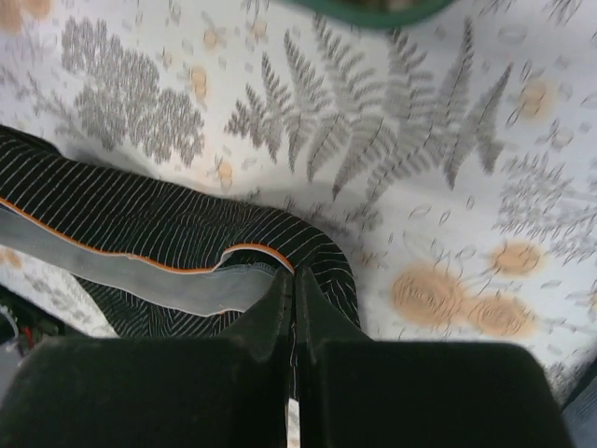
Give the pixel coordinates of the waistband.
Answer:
(140, 219)

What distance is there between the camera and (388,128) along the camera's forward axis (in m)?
0.192

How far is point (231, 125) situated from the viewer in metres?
0.230

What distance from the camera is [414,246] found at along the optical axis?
0.702 feet

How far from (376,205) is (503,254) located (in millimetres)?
72

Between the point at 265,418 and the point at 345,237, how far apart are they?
0.587ft

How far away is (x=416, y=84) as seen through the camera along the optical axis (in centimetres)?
17.8

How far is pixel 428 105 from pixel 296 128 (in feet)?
0.242

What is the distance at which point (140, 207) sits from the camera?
25.2cm

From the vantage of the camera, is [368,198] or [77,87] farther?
[77,87]

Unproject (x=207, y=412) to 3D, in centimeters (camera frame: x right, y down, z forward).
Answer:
(-0.8, 1.5, 3.0)

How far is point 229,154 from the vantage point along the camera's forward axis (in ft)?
0.788

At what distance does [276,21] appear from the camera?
0.192 m

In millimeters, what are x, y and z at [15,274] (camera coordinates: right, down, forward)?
(-348, 57, 445)

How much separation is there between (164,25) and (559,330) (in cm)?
28.8

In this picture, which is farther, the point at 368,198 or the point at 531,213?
the point at 368,198

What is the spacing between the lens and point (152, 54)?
0.762 ft

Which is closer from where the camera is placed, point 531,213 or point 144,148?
point 531,213
